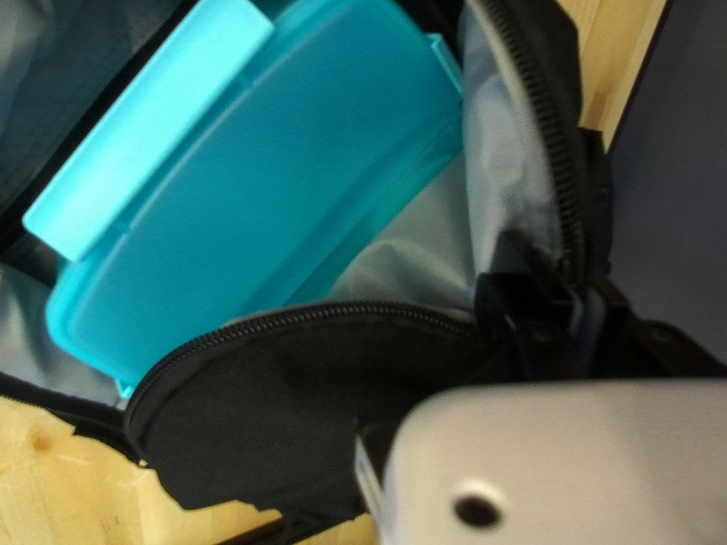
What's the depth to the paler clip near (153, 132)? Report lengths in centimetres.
19 centimetres

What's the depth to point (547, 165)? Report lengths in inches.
6 inches

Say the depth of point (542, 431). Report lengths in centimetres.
8 centimetres

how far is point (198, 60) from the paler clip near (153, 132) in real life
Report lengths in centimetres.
3 centimetres

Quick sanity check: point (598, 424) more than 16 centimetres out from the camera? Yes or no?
No

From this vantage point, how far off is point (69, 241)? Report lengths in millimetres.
194 millimetres

